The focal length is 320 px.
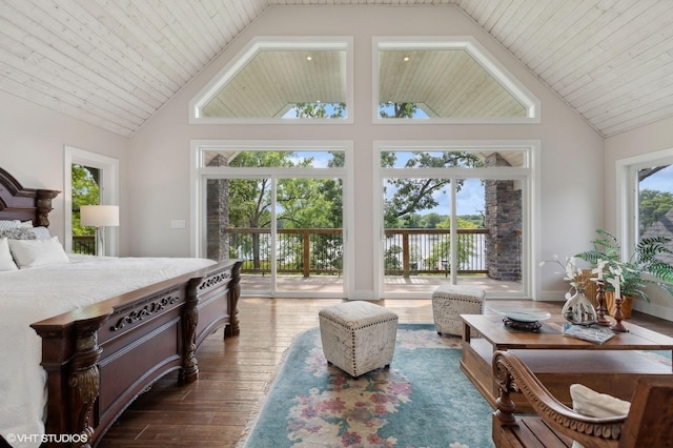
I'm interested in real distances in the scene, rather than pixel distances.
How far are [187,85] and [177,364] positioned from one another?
4109mm

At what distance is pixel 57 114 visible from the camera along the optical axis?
11.9 feet

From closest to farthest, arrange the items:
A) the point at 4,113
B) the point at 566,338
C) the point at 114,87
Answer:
the point at 566,338 < the point at 4,113 < the point at 114,87

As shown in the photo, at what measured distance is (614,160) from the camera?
4.47m

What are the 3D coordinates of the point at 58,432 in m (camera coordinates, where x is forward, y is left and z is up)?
(1.24, 1.09, -0.82)

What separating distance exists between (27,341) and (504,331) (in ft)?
8.34

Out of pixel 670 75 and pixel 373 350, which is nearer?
pixel 373 350

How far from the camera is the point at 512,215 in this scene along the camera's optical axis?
4828 mm

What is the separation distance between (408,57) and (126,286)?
15.5 feet

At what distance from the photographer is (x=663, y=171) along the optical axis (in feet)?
13.0

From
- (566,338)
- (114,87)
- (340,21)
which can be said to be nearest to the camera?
(566,338)

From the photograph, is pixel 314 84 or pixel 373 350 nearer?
pixel 373 350

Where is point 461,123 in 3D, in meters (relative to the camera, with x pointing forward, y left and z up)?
(4.66, -1.84, 1.48)

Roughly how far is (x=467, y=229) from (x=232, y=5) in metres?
4.52

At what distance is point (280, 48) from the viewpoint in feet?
15.6

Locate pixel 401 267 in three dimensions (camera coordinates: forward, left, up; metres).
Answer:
(4.92, -1.01, -0.68)

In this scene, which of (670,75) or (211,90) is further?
(211,90)

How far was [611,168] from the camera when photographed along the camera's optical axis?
4.52 meters

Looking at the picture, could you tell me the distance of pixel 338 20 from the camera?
4629 mm

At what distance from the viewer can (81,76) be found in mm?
3461

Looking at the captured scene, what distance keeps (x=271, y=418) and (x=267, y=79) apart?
4531mm

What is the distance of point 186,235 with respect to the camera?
476cm

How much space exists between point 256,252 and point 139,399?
9.66 feet
